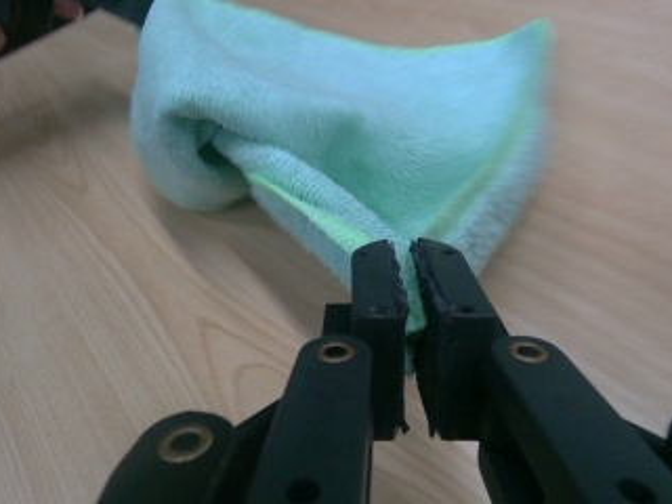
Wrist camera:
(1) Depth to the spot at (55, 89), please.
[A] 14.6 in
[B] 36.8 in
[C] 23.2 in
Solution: A
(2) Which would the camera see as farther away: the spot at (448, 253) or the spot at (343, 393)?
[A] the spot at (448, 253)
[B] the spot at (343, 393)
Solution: A
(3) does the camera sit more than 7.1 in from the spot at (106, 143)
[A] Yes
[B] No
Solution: A
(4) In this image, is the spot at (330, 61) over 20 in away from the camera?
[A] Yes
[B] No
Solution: B
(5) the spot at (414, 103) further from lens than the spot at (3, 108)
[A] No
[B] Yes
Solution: A
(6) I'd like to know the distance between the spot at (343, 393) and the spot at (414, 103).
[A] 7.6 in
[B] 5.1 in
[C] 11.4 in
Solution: A
